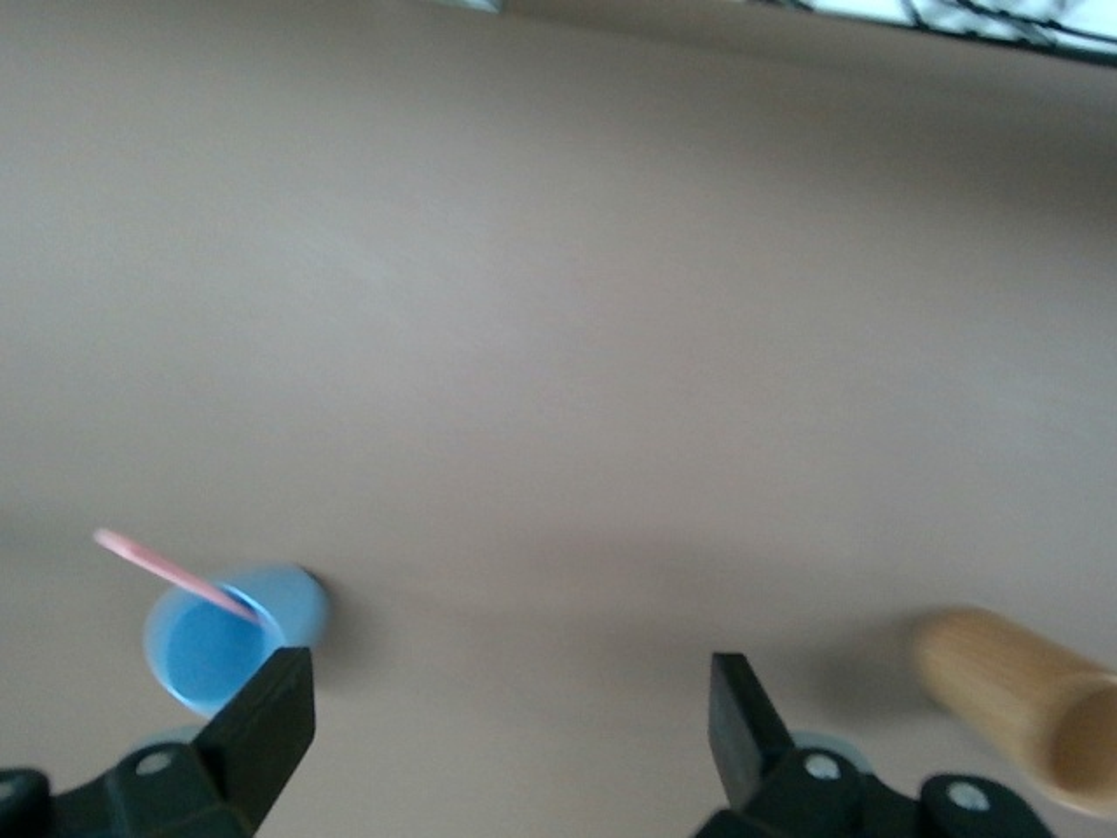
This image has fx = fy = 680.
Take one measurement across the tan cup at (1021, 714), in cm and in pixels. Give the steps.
Physical size ≈ 7.4 cm
Edge pixels: (1003, 752), (1055, 645)
Size in pixels = √((1055 - 1003)² + (752 - 645)²) = 119 px
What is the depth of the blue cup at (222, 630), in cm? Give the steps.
Physical size ≈ 11.4 cm
Edge pixels: (157, 676), (306, 572)
Size in pixels = √((306 - 157)² + (676 - 572)²) = 182 px
Distance = focal length · physical size / size in pixels = 680 · 11.4 / 182 = 42.6 cm
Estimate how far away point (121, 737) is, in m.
0.518
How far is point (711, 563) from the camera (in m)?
0.504
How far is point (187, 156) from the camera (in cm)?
49.9
